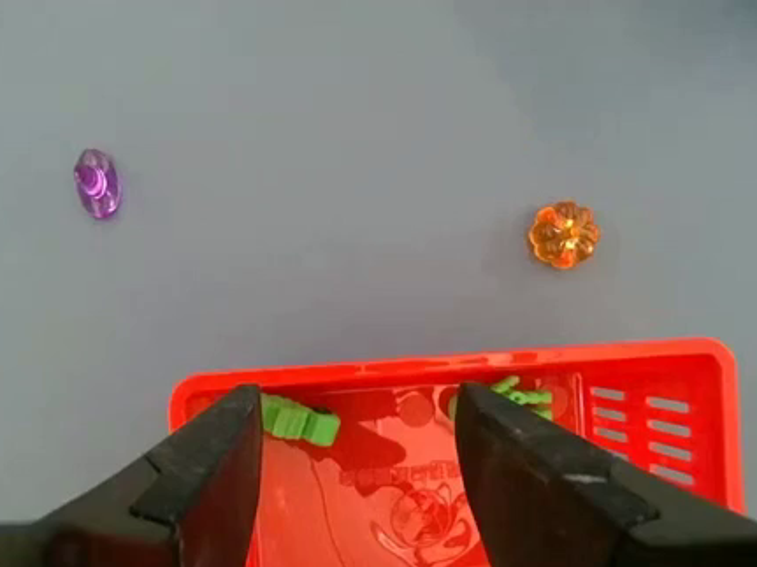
How far away along the pointing direction is the red tray at (664, 430) from the gripper fingertips, in cm? Number only.
5.6
What lateral offset separates the red tray at (664, 430) from the gripper's fingertips, in cm? Number only. Use signs: + is right.
+9.9
How far should the fingers shift up or down, in the wrist frame, to be in line with the red tray at (664, 430), in cm? Number only. Count down as positive.
+4.0
